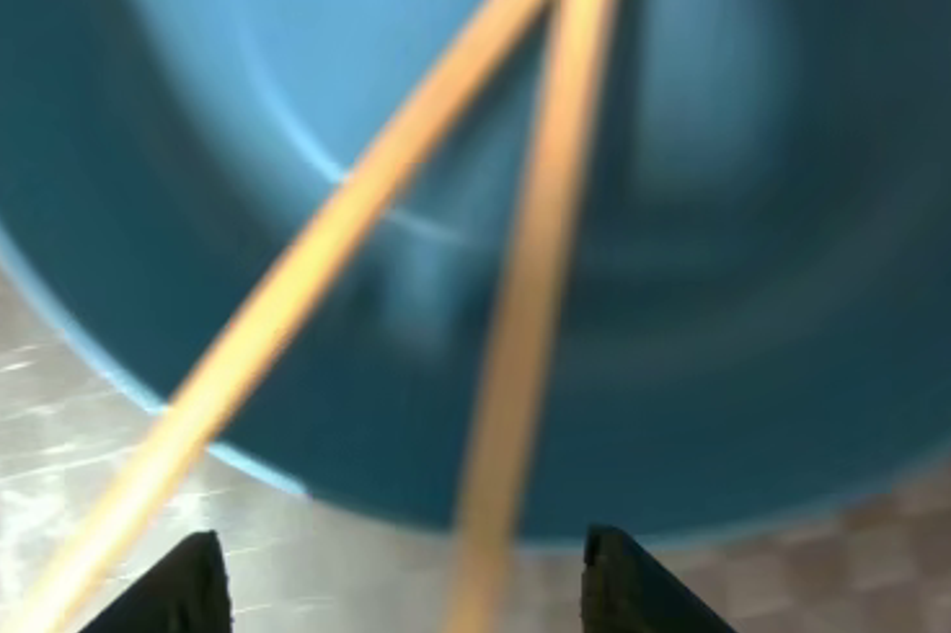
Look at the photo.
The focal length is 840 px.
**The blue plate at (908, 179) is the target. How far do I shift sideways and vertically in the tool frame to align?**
Right: 0.091 m / up: 0.029 m.

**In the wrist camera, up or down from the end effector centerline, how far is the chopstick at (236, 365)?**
Up: 0.011 m.

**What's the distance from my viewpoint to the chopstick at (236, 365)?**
Roughly 0.122 m.

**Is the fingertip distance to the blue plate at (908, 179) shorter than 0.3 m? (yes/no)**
Yes.

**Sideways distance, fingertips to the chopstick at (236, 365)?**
Left: 0.022 m.

